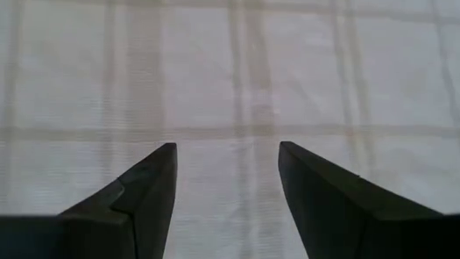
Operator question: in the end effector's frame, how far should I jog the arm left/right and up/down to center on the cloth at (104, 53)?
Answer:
left by 6.4 centimetres, then up by 3.0 centimetres
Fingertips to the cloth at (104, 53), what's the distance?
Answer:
9.5 centimetres
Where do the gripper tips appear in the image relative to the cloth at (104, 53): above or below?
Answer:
below
